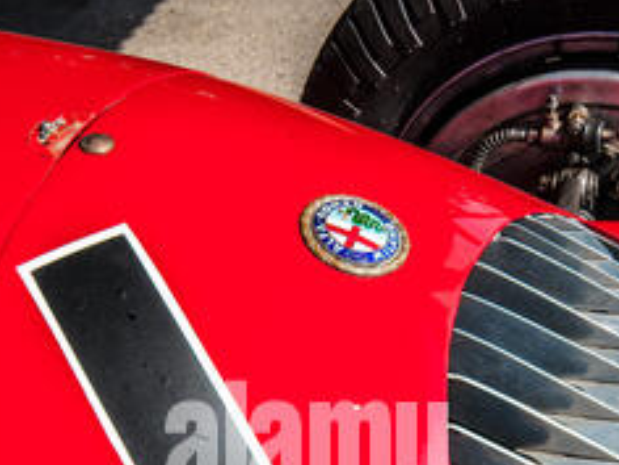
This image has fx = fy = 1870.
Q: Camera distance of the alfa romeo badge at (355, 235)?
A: The camera is 1.059 meters from the alfa romeo badge at (355, 235).
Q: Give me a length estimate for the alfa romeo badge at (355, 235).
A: 0.063 meters, roughly.
